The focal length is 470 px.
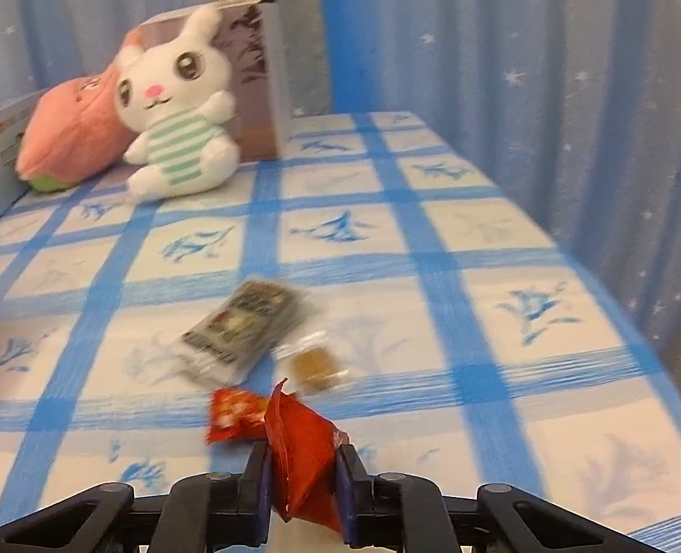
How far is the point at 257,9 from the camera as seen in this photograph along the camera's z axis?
1.442 feet

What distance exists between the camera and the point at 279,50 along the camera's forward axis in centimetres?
51.6

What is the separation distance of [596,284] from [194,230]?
319 mm

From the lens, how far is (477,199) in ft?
1.358

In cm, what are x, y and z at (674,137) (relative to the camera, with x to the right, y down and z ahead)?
(54.8, -24.7, 62.9)

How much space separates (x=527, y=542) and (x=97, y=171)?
0.625 metres

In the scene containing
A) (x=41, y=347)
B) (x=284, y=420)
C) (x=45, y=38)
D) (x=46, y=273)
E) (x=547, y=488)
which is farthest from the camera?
(x=45, y=38)

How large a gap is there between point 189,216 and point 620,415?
0.368m

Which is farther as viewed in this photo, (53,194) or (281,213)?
(53,194)

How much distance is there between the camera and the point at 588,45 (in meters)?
0.546

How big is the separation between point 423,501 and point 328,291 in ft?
0.763

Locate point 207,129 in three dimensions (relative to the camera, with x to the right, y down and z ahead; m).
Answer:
(-0.121, -0.141, 0.426)

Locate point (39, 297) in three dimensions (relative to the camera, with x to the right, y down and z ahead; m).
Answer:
(-0.239, 0.010, 0.332)

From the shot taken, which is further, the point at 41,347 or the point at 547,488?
the point at 41,347

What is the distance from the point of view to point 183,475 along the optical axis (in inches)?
7.89

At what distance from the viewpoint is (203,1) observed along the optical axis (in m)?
0.596

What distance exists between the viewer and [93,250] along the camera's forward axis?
1.263ft

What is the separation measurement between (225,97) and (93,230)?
0.178 m

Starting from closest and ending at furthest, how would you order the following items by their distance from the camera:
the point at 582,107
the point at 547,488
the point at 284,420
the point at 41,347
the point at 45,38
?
the point at 284,420, the point at 547,488, the point at 41,347, the point at 582,107, the point at 45,38

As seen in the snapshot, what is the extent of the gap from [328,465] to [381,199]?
1.039 ft

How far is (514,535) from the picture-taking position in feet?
0.220

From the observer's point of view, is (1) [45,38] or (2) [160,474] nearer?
(2) [160,474]

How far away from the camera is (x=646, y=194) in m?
0.697
